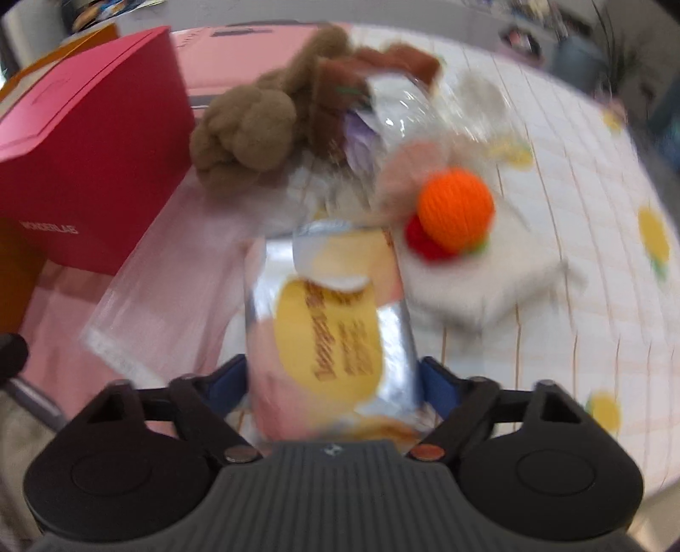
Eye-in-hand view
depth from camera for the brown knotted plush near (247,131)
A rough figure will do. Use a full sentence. The brown knotted plush near (247,131) is at a depth of 0.14 metres.
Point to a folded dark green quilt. I'd need a view that shows the folded dark green quilt, and this one doesn't.
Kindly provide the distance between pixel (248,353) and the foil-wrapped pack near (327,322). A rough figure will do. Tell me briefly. Straight-line distance, pixel (248,353) to the foil-wrapped pack near (327,322): 0.03 metres.
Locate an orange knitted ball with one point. (455,206)
